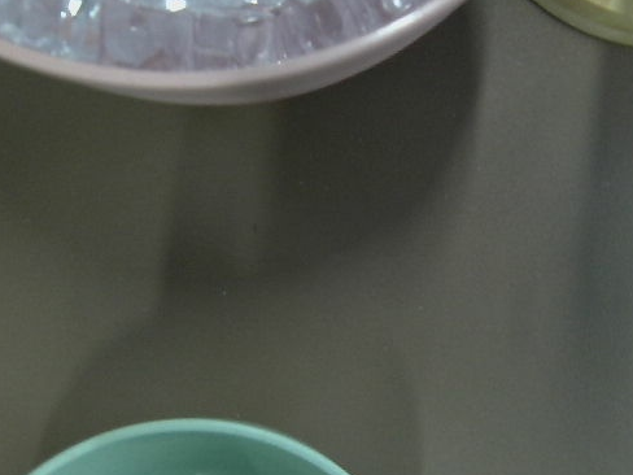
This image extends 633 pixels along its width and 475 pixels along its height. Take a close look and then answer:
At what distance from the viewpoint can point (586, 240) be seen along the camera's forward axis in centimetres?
22.0

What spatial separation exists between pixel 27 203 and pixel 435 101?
155mm

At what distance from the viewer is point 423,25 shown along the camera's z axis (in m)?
0.13

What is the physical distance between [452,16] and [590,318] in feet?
0.41

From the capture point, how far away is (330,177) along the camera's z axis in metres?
0.22

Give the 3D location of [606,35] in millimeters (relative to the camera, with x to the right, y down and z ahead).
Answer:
(109, -76, 224)

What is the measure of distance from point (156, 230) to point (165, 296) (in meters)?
0.03

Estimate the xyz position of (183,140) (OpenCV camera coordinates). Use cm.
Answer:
(-4.9, -3.6, 22.6)

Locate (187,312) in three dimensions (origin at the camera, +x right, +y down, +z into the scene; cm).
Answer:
(-4.7, 2.7, 22.1)

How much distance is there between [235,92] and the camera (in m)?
0.14

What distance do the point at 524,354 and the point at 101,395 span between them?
15.5 cm

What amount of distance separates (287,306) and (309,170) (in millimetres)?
51

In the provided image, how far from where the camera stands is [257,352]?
21.9 centimetres

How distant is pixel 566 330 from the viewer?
218 mm

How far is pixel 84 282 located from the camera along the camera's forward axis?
0.22 meters

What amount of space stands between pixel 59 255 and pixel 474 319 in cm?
15.4

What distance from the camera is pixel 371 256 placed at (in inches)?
8.72

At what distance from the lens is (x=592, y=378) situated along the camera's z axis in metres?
0.22
